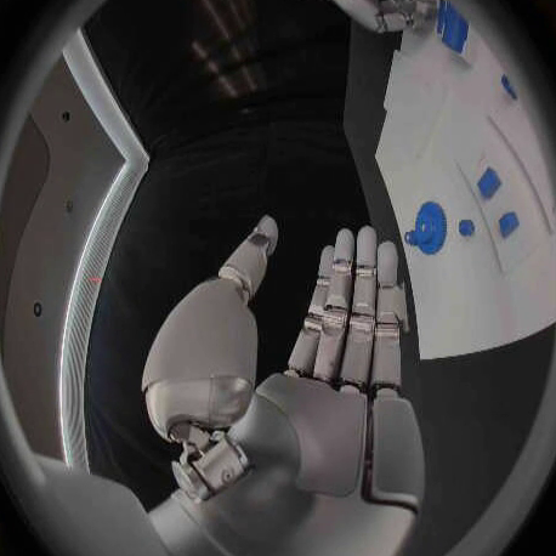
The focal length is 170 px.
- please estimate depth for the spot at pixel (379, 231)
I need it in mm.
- 346 mm
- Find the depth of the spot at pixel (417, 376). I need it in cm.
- 18.5 cm
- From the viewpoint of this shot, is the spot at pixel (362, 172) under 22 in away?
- Yep
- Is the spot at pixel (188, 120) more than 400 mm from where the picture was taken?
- Yep
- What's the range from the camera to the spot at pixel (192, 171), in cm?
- 97.7 cm
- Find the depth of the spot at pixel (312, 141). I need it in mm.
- 851 mm
